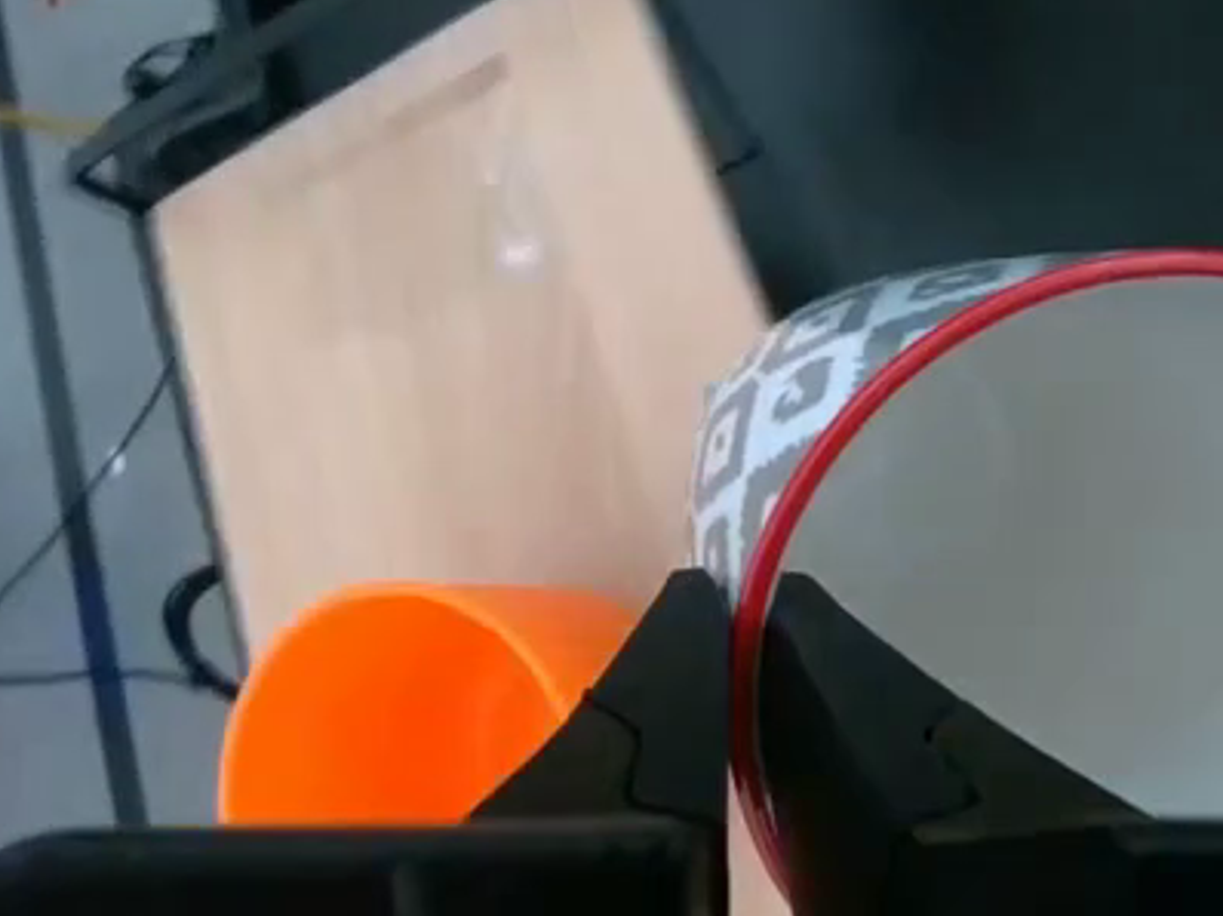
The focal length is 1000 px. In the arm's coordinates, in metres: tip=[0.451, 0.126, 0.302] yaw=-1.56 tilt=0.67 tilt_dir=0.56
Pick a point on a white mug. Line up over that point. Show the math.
White mug: pixel (1132, 554)
Spot straight below the gripper: (979, 652)
Offset right in the picture ≈ 0.042 m
Offset up in the picture ≈ 0.010 m
Picture right, in the arm's axes = (cos(yaw), sin(yaw)) = (cos(-1.56), sin(-1.56)) = (0.011, -1.000)
Picture up, in the arm's axes = (-sin(yaw), cos(yaw)) = (1.000, 0.011)
Move = offset right · picture right + offset up · picture up = 0.042 · (0.011, -1.000) + 0.010 · (1.000, 0.011) = (0.010, -0.042) m
New position = tip + move = (0.451, 0.126) + (0.010, -0.042) = (0.461, 0.084) m
Length of the move = √(0.010² + (-0.042)²) = 0.043 m
Lined up to begin with (within 0.02 m)? 0.043 ≥ 0.02, so no
